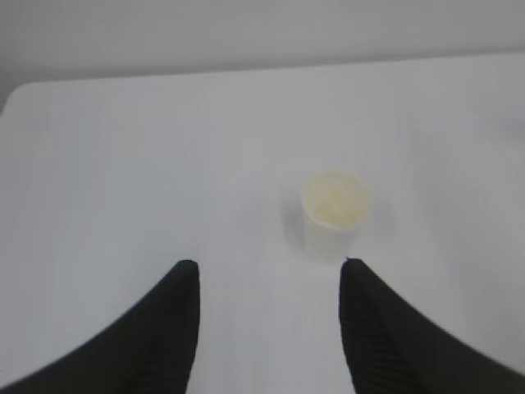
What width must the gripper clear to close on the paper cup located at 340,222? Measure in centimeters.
about 6.3 cm

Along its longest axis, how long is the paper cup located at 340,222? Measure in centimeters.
about 9.4 cm

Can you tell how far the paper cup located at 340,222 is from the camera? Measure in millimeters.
about 398 mm

